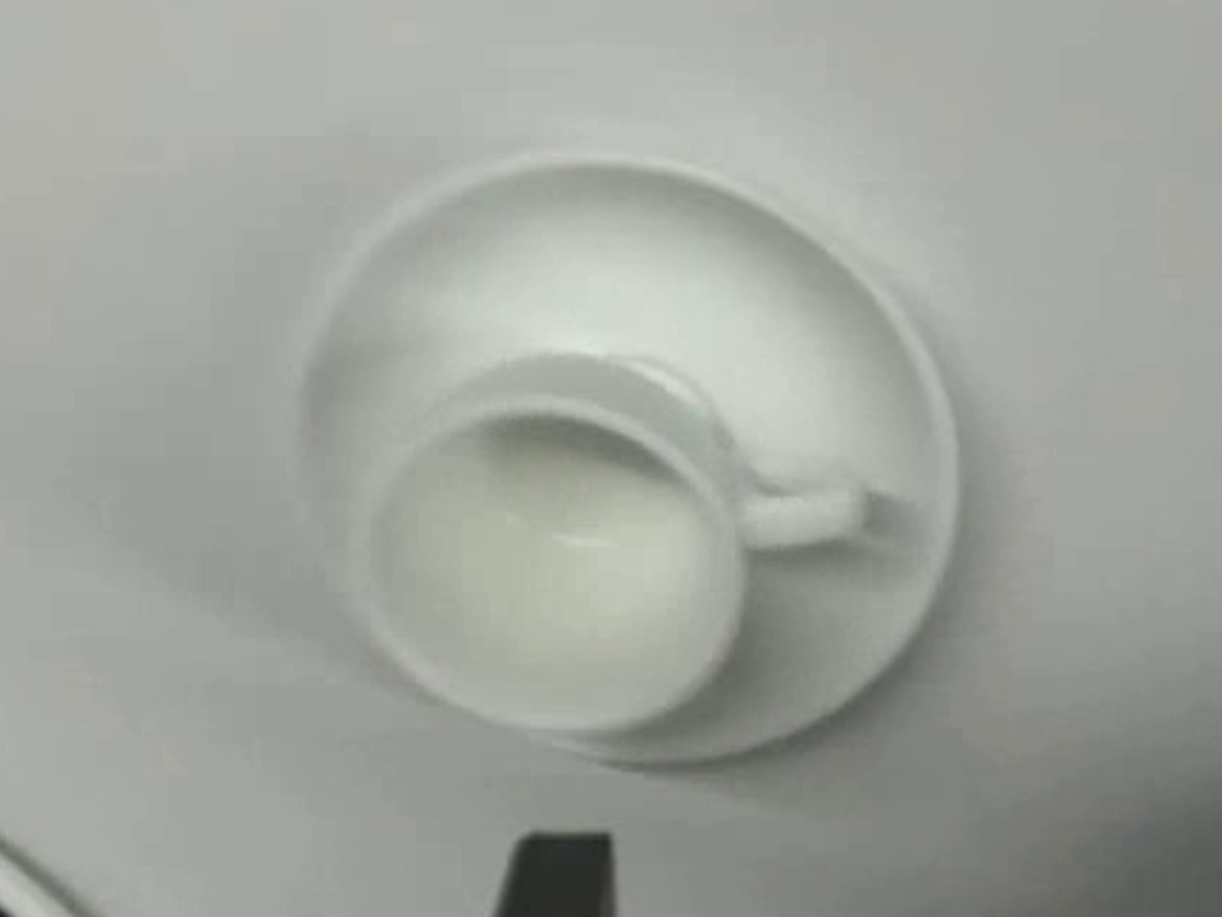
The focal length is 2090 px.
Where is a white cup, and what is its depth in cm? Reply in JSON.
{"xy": [551, 573], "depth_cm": 37.3}
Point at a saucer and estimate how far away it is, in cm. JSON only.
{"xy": [579, 257], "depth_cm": 37.2}
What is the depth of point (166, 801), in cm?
44.6
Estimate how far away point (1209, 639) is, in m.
0.395
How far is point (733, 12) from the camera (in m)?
0.349
